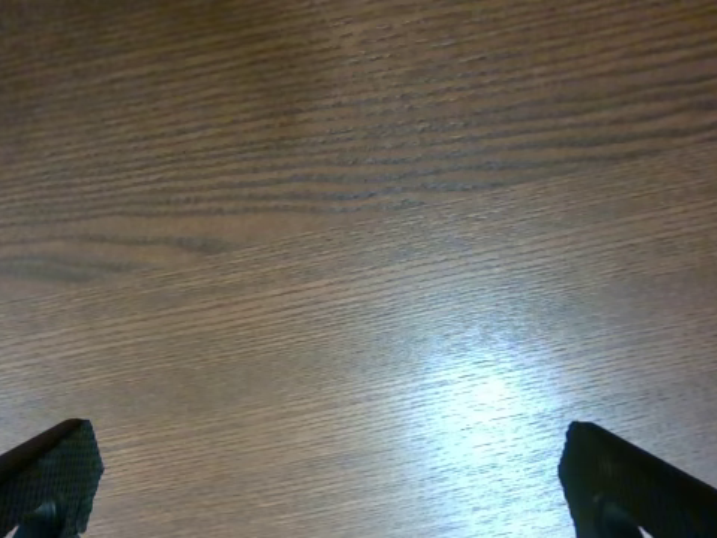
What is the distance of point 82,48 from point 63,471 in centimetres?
13.9

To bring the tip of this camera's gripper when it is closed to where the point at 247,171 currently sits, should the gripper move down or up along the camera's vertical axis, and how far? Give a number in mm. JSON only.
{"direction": "up", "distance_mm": 70}

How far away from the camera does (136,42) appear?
0.157 metres

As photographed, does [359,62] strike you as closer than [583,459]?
No

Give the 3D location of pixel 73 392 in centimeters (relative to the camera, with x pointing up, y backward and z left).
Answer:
(-5.0, -18.8, 11.5)

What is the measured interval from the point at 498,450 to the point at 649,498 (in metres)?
0.154

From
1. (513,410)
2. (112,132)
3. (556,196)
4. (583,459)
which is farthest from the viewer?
(513,410)

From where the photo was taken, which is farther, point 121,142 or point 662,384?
point 662,384

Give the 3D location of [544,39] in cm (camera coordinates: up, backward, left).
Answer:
(8.1, -17.4, -6.5)

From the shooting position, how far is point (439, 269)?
7.57 inches

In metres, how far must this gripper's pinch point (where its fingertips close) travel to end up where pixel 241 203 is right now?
0.106

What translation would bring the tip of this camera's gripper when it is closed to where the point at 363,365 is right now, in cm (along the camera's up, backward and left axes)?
(-0.5, -10.5, -0.9)

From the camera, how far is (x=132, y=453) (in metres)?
0.198

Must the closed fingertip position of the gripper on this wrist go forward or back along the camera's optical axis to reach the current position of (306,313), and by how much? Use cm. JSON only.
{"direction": "forward", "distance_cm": 9.6}

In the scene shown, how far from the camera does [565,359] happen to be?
21.0 centimetres

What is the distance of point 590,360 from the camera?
0.211m

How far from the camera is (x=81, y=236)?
6.74 inches

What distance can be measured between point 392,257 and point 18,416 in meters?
0.165

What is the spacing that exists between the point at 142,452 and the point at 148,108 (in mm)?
139

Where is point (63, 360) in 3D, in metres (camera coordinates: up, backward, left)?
(-0.036, -0.184, 0.117)

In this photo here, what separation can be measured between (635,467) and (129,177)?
0.167 metres

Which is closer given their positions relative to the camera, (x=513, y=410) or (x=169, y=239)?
(x=169, y=239)

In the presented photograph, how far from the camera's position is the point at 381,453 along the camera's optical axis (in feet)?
0.695

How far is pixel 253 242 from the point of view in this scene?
18.0 cm

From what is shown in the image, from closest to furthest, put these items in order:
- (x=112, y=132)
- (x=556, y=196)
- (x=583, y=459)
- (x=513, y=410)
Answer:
(x=583, y=459), (x=112, y=132), (x=556, y=196), (x=513, y=410)

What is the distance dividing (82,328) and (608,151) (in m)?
0.212

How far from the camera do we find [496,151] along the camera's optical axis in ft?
0.599
